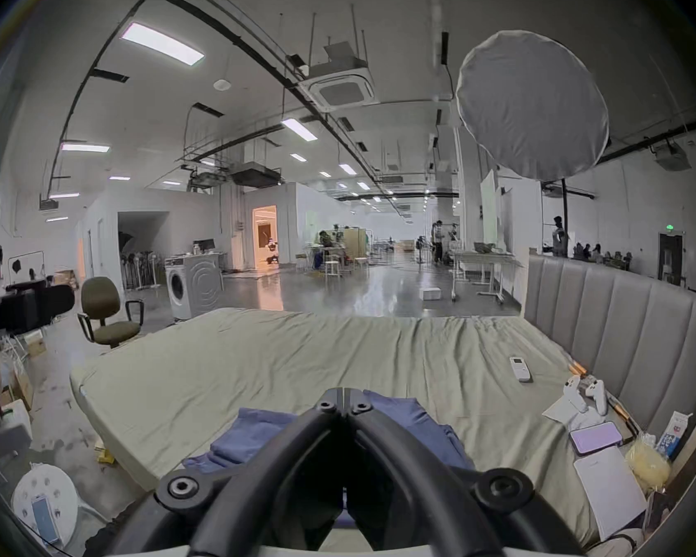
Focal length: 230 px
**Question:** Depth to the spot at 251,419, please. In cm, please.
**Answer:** about 46.1 cm

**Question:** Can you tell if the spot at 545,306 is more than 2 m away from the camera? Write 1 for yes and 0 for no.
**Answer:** 0

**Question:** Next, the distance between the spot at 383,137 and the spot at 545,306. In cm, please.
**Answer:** about 763.7 cm

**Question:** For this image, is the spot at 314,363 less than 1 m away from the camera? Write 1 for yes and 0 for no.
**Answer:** 1

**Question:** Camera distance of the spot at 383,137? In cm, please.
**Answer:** about 677.7 cm

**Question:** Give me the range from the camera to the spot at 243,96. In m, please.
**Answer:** about 4.160 m

